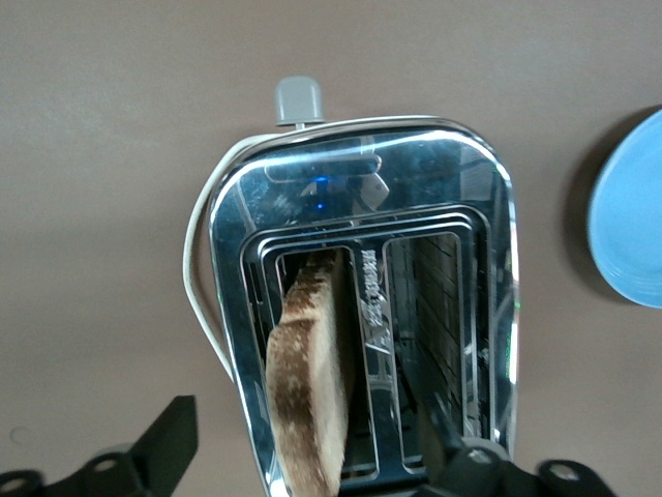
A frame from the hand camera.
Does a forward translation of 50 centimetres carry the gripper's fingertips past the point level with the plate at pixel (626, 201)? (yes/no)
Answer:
yes
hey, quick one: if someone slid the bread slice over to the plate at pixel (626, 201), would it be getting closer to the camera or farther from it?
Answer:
farther
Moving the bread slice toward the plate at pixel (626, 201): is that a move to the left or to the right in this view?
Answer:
right
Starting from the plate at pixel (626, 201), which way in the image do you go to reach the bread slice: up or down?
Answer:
down
